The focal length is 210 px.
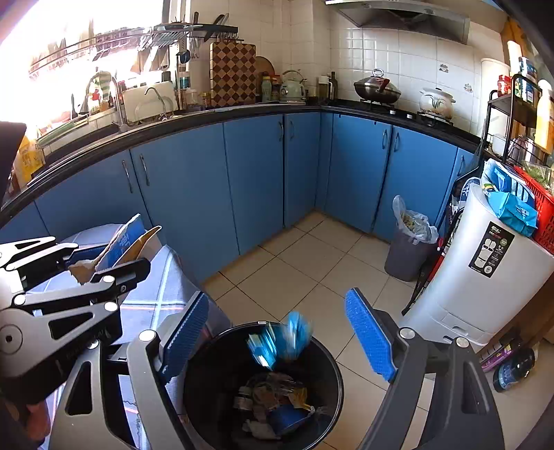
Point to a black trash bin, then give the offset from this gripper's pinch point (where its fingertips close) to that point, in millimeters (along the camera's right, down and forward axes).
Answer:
(332, 374), offset (79, 162, 120)

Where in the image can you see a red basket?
(540,208)

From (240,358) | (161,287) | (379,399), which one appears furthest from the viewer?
(379,399)

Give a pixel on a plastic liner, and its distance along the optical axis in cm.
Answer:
(425, 232), 85.8 cm

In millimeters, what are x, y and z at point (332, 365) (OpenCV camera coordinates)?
(77, 181, 250)

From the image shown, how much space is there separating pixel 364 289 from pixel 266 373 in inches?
30.08

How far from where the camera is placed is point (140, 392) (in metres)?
0.043

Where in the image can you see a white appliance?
(485, 270)

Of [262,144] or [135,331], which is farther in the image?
[262,144]

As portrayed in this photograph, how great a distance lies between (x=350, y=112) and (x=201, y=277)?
1.208 metres

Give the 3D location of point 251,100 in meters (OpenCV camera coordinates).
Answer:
(-0.163, -0.868, 1.162)

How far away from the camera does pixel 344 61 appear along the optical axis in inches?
49.12

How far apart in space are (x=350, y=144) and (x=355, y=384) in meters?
1.222

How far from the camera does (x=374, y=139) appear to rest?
100.4 cm

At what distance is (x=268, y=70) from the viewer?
49.80 inches

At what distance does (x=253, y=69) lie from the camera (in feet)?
3.400

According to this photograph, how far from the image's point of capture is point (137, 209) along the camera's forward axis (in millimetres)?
617

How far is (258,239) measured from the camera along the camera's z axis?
3.988 ft

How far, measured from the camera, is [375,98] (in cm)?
103.9

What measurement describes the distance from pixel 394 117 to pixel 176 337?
126.0 cm

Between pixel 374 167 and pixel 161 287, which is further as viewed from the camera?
pixel 374 167

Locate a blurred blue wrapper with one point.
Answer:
(280,339)
